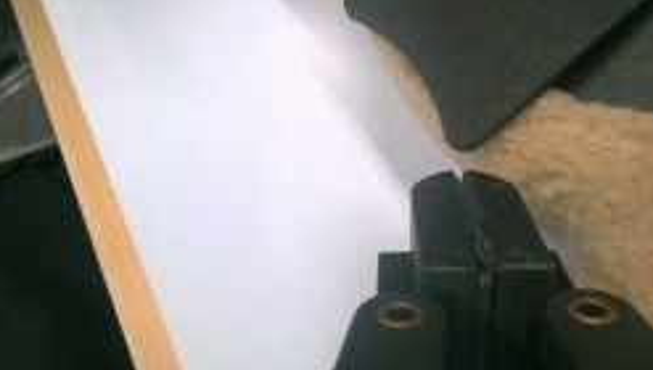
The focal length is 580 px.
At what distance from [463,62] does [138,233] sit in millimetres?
108

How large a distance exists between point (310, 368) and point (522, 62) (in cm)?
8.7

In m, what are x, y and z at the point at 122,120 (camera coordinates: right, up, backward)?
(-0.064, 0.021, -0.194)

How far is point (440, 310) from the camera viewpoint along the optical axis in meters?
0.070

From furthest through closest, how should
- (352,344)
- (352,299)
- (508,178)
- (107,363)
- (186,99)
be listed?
(107,363) > (186,99) > (352,299) > (508,178) > (352,344)

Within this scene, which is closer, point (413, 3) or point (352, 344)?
point (352, 344)

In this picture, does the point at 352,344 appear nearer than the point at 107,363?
Yes

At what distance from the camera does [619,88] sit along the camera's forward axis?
11.1cm

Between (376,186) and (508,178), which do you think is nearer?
(508,178)

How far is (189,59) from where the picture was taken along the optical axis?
194 mm

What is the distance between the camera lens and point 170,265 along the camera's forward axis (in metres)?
0.167

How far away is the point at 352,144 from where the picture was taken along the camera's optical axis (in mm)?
160

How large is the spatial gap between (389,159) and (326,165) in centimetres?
1.8

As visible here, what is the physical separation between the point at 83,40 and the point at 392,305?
7.18 inches

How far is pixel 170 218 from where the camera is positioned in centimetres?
17.3

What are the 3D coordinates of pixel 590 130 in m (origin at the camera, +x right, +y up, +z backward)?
(0.052, 0.011, -0.107)

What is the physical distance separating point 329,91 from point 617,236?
95 mm

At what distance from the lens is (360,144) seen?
15.9 cm

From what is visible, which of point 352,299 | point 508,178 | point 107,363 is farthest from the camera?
point 107,363

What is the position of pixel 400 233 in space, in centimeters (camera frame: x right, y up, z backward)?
(1.9, -1.2, -14.6)

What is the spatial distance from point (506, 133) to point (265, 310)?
0.255 feet

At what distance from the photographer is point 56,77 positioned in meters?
0.225

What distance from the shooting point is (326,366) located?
0.462ft
